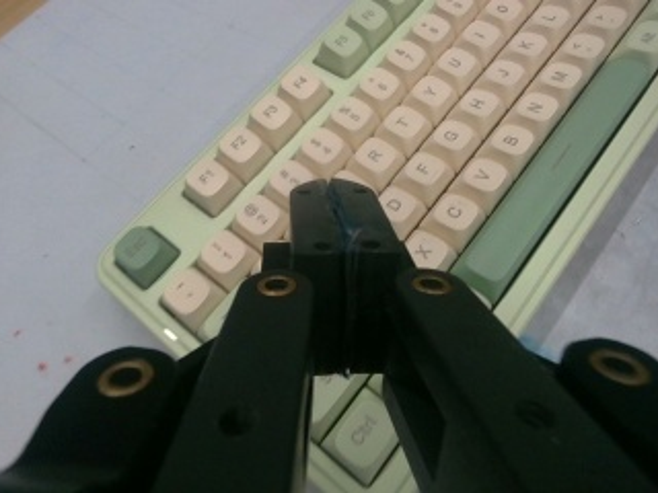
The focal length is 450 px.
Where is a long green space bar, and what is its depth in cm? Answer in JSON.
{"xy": [490, 261], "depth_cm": 14.8}
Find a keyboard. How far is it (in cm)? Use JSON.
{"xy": [478, 105], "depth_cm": 17.5}
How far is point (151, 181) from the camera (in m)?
0.229
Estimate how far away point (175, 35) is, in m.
0.280
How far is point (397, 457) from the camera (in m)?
0.133
